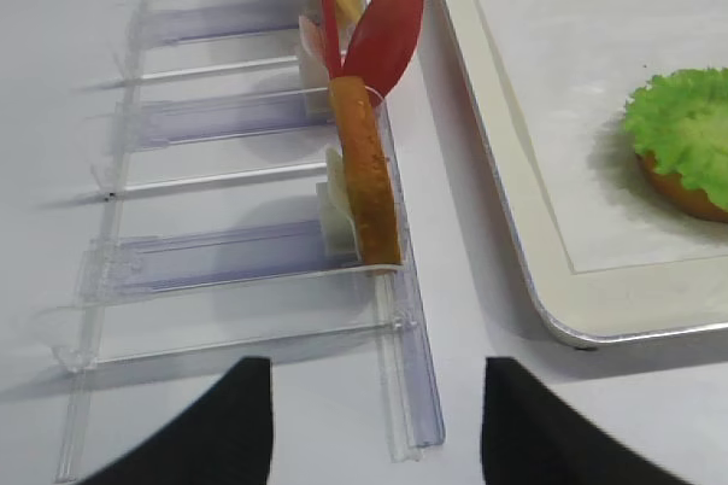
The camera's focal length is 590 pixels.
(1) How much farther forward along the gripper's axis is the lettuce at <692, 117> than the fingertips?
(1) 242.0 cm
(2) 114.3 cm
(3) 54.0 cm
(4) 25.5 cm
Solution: 4
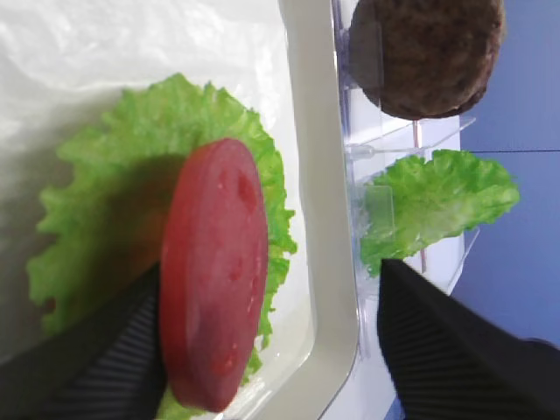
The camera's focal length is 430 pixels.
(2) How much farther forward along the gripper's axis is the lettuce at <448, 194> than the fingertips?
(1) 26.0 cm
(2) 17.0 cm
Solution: 2
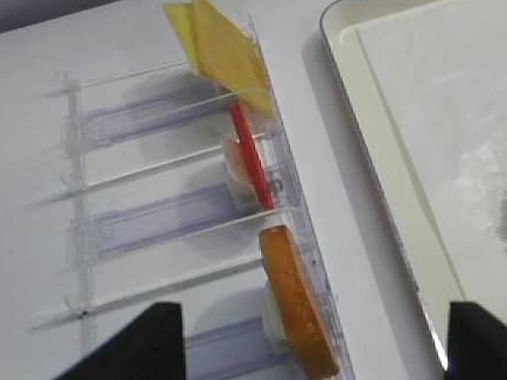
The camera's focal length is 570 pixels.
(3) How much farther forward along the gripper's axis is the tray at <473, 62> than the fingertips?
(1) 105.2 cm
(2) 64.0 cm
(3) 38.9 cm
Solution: 3
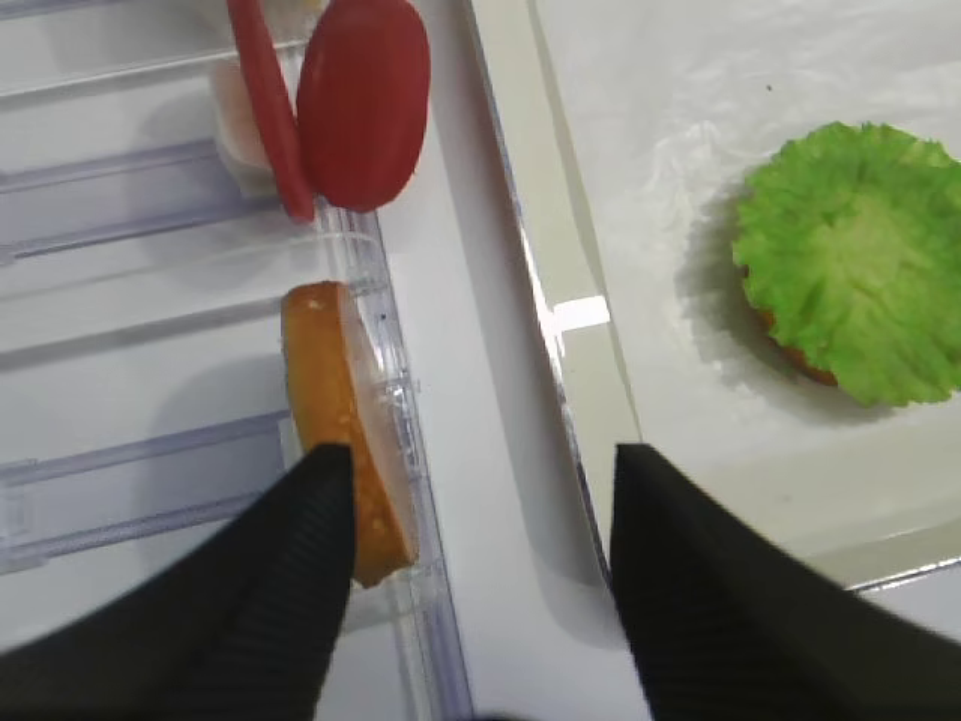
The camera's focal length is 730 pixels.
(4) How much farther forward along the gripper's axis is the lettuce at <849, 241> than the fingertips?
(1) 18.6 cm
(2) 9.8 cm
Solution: 1
